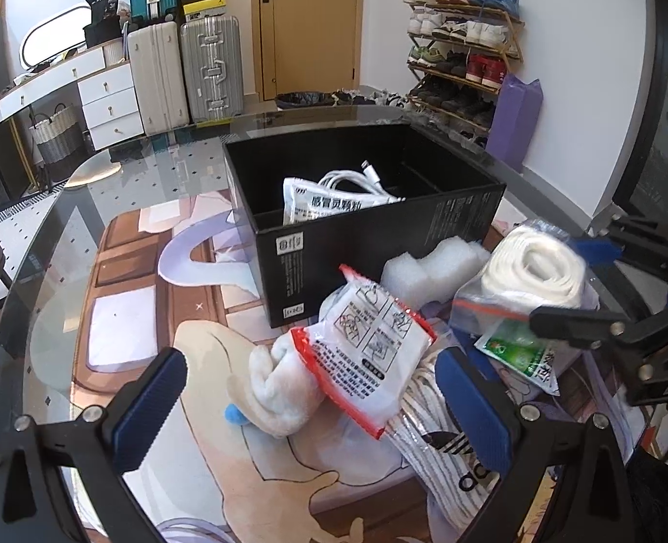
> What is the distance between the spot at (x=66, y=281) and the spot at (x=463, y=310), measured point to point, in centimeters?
31.0 cm
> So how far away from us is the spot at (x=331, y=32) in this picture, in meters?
1.841 m
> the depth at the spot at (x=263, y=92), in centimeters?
199.4 cm
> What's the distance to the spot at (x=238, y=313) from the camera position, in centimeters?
18.1 cm
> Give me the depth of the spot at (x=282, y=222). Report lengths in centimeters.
23.8 cm
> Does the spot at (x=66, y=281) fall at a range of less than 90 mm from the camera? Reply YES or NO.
NO
